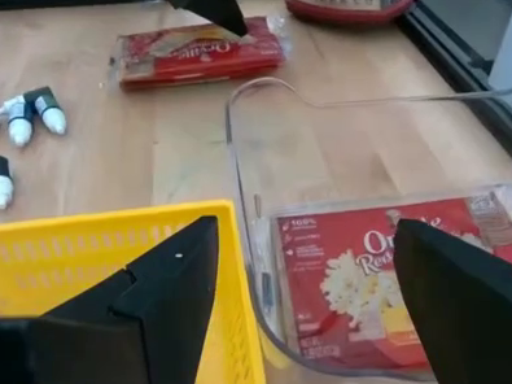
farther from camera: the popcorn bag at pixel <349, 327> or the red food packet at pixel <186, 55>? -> red food packet
